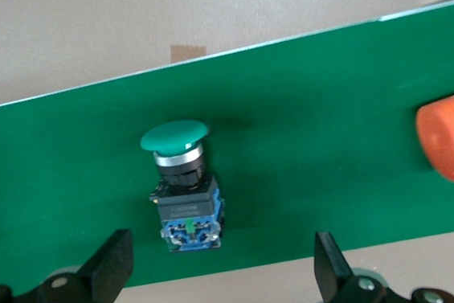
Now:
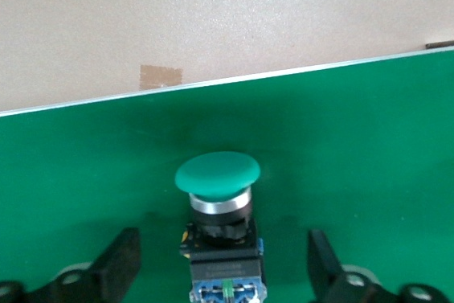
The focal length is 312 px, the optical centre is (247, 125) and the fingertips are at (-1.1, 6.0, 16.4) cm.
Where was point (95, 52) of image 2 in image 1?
[132, 38]
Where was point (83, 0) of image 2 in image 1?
out of view
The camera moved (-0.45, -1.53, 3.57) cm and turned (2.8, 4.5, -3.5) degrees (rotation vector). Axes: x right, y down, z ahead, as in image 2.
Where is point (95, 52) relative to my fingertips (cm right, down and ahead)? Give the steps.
Match in image 1: (132, 38)
Lens distortion: small, but the parallax is too slight for a reliable depth
Estimated depth ≈ 21.2 cm
Right of the camera = (x - centre x) · depth / focal length = (95 - 247) · 21.2 / 312 = -10.3 cm
Down from the camera = (y - centre y) · depth / focal length = (52 - 125) · 21.2 / 312 = -5.0 cm
From the fingertips = (right, down, depth) - fingertips = (-10.3, -5.0, 21.2) - (-1.1, 6.0, 16.4) = (-9.2, -11.0, 4.8) cm
Is that point where the fingertips would close? no
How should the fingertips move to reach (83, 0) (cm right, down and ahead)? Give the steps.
Match in image 1: out of view, so can't triangulate
Estimated depth ≈ 20.5 cm
Right of the camera ≈ -10.9 cm
Down from the camera ≈ -8.4 cm
From the fingertips = (right, down, depth) - fingertips = (-10.9, -8.4, 20.5) - (-1.1, 6.0, 16.4) = (-9.8, -14.4, 4.1) cm
Is that point where the fingertips would close? no
